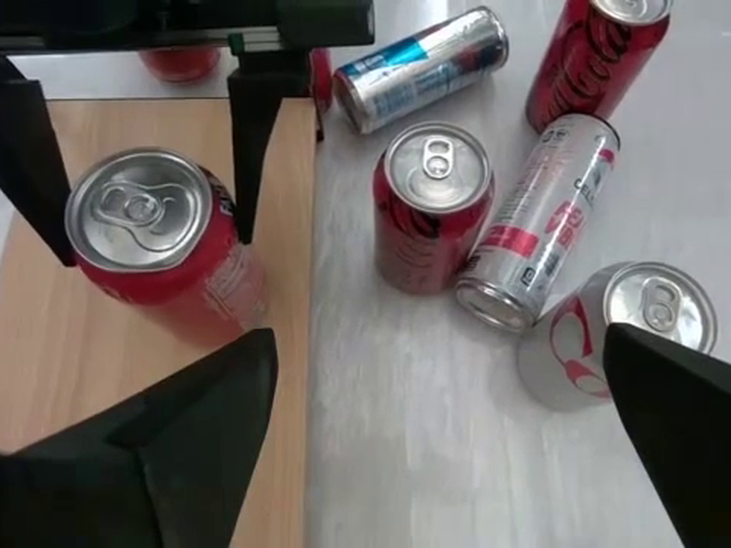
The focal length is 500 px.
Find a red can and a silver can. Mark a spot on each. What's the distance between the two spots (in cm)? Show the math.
Red can: at (611, 31), depth: about 29.6 cm
Silver can: at (526, 242), depth: about 31.1 cm
Gap across the image: about 13.5 cm
Depth gap = 31.1 - 29.6 = 1.5 cm
Total distance = sqrt(gap across the image^2 + depth gap^2) = sqrt(13.5^2 + 1.5^2) = 13.6 cm
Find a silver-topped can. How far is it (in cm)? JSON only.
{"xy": [644, 296], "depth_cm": 23.0}
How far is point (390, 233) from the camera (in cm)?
27.6
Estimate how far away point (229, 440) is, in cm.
8.1
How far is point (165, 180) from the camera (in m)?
0.19
